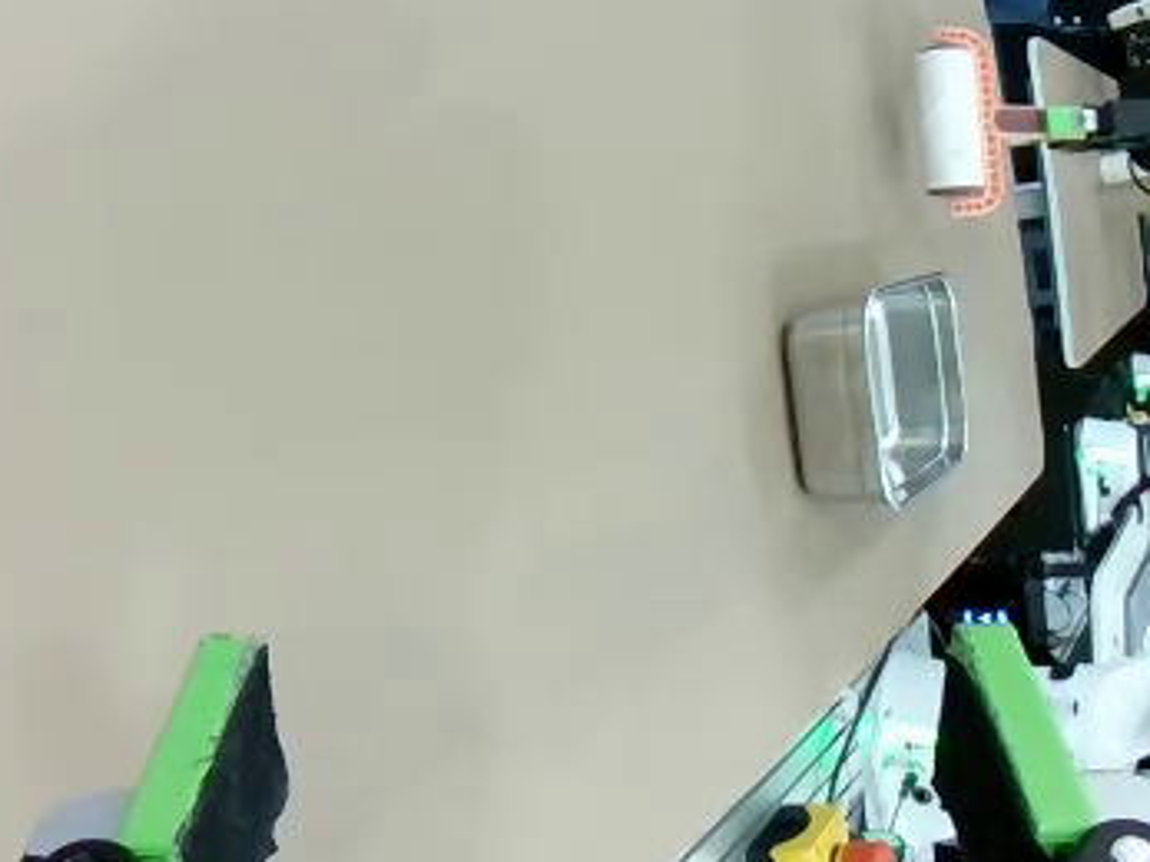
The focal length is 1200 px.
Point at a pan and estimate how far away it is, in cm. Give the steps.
Location: (879, 389)
Edges: (865, 296), (889, 510)
Size in the image = sqrt((889 - 865)**2 + (510 - 296)**2) = 215 px
Real size ~ 11.8 cm
Distance from the camera = focal length * real size / size in the image = 1200 * 11.8 / 215 = 65.9 cm
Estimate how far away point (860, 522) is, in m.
0.754
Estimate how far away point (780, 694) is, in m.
0.633
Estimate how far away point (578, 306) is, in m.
0.503
